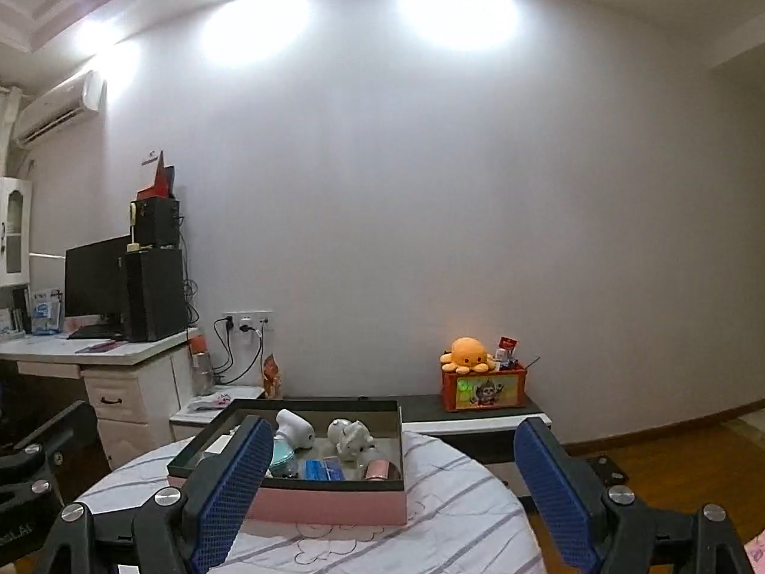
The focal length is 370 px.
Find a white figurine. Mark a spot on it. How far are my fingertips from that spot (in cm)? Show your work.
Where the fingertips would meet: pixel (394, 427), depth ≈ 12.9 cm
White figurine: pixel (297, 429), depth ≈ 50.8 cm
Forward = object depth - fingertip depth = 50.8 - 12.9 = 37.9 cm
Right of the fingertips ≈ -13.7 cm
Down from the fingertips ≈ 11.5 cm
Total distance = √(forward² + right² + down²) = √(37.9² + (-13.7)² + 11.5²) = 41.9 cm
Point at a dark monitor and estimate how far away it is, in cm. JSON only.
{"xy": [94, 284], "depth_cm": 135.9}
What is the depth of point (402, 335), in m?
1.591
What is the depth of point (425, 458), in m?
0.497
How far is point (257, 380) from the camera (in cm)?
159.9
